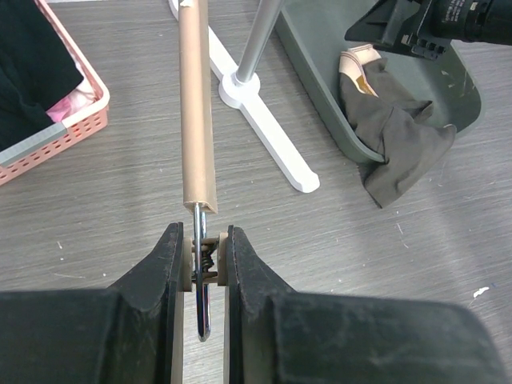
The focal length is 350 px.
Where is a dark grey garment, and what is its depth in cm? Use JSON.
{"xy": [386, 118], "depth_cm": 48.3}
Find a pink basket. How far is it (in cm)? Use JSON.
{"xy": [30, 152], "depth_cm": 38.6}
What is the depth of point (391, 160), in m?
0.471
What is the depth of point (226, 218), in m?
0.479
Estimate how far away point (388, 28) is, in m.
0.404
